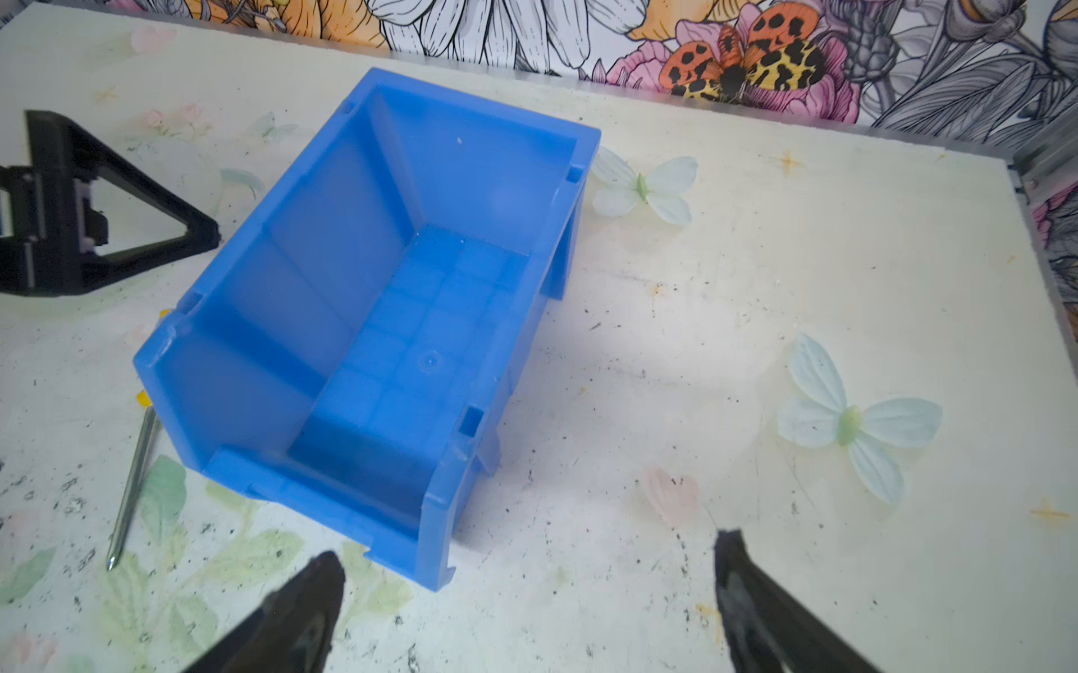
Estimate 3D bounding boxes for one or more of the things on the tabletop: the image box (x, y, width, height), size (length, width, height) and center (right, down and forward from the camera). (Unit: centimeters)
1. blue plastic bin: [135, 70, 465, 520], [22.9, 15.5, 11.4], [-7.4, -0.7, 23.2] cm

